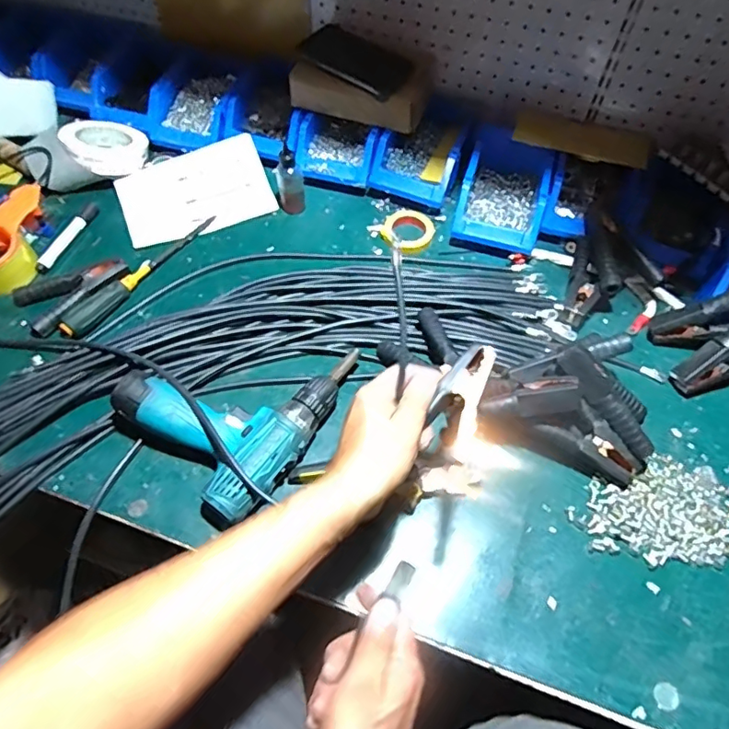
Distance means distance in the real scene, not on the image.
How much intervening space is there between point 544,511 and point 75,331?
58.6 centimetres

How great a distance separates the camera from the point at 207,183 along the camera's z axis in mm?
815

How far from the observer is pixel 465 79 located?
815 millimetres

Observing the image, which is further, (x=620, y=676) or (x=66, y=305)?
(x=66, y=305)

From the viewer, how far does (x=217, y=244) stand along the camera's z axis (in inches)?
30.50

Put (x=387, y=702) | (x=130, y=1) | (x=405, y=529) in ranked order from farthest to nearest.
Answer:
(x=130, y=1)
(x=405, y=529)
(x=387, y=702)

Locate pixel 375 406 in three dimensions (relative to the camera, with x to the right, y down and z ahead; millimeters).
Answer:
(9, 35, 457)

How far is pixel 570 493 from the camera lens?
586 mm

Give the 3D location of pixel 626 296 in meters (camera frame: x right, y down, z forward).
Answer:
(0.352, -0.091, 0.731)

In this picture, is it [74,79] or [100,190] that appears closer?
[100,190]

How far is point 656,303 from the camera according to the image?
713 mm

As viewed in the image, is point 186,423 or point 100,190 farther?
point 100,190

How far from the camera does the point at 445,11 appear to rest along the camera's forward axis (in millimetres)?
747

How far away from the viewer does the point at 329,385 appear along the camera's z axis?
2.001ft

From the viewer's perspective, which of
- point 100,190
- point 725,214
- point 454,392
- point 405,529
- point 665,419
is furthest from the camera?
point 100,190

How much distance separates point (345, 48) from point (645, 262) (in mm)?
540

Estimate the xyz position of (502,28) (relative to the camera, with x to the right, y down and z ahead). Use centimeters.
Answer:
(18.9, -46.2, 74.1)

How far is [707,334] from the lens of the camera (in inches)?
25.82

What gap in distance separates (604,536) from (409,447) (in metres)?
0.264

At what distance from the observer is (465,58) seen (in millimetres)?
789

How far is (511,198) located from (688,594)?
1.804ft

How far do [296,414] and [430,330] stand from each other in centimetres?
19.9

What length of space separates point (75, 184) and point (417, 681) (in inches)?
30.83
